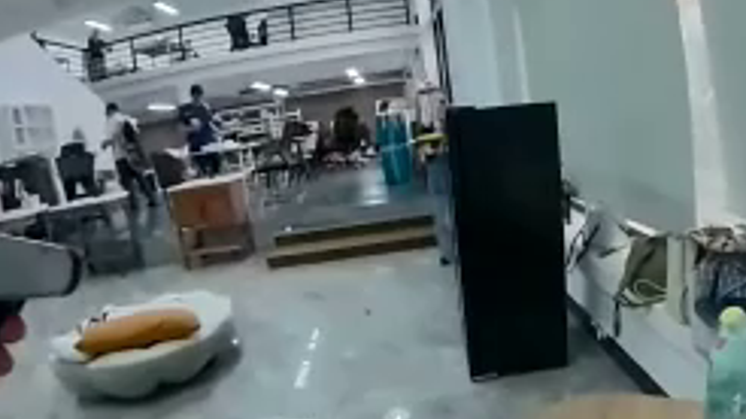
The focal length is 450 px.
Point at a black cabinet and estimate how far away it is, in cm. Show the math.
Position in the image: (504, 241)
Edges: (455, 244), (561, 236)
Apparent size = sqrt((561 - 455)^2 + (244 - 236)^2) = 106 px
Real size ≈ 39.5 cm
Distance from the camera = focal length * real size / apparent size = 450 * 39.5 / 106 = 167.7 cm
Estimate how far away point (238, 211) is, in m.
3.942
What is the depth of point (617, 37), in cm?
177.8
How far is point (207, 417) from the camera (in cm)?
167.8
